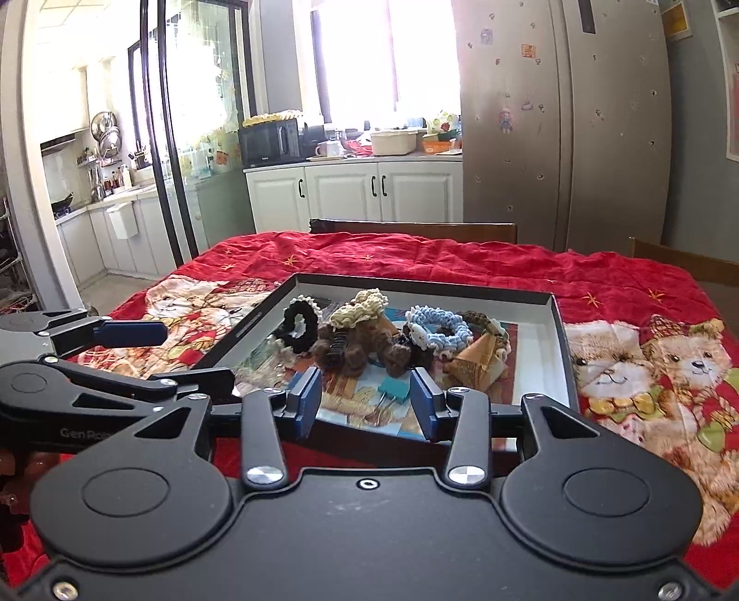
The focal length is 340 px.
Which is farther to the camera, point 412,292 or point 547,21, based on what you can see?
point 547,21

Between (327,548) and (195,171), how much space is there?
7.207ft

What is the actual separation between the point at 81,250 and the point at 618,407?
13.160 ft

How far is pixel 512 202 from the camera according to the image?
4.079 ft

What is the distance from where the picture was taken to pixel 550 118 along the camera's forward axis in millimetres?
1035

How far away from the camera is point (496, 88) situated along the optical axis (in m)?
1.058

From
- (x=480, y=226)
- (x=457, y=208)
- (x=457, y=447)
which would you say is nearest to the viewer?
(x=457, y=447)

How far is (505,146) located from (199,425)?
135.3cm

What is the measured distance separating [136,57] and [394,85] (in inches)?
114.95

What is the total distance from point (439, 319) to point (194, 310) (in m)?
0.350

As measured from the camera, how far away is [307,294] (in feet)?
1.444

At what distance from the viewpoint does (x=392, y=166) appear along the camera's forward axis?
1706 millimetres

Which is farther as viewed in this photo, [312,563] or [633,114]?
[633,114]

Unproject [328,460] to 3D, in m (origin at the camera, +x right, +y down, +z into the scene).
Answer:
(-0.029, 0.126, 0.233)

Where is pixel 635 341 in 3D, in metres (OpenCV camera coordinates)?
(0.297, 0.056, 0.292)

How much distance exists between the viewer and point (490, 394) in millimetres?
269

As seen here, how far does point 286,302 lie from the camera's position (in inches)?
16.46

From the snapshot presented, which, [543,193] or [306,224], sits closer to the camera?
[543,193]

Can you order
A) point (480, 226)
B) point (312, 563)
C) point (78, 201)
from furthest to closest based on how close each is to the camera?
point (78, 201), point (480, 226), point (312, 563)

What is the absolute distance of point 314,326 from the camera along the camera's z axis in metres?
0.352

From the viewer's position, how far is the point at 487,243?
551 mm

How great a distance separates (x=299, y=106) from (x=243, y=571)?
8.002 ft

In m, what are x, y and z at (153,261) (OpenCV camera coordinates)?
(-1.794, -0.246, 2.475)
